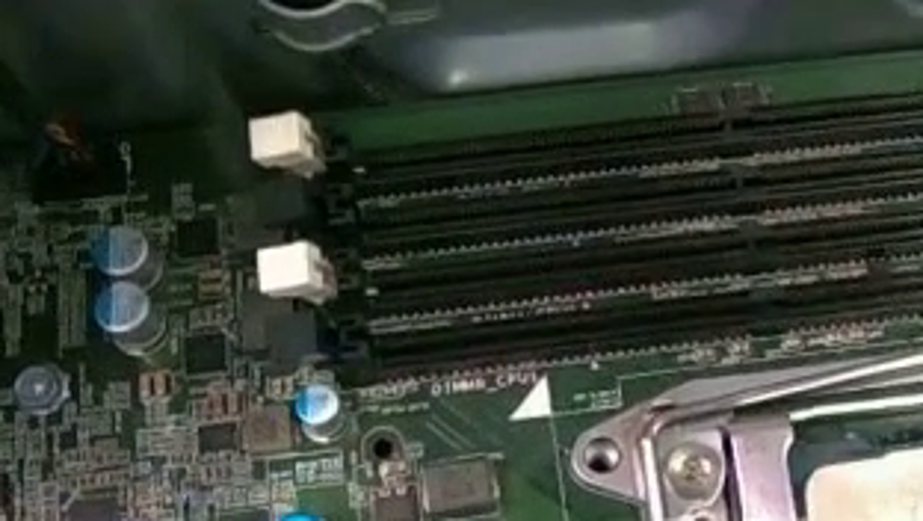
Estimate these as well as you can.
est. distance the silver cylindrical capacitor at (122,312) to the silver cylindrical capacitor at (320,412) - 3.3 cm
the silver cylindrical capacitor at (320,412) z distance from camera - 16.8 cm
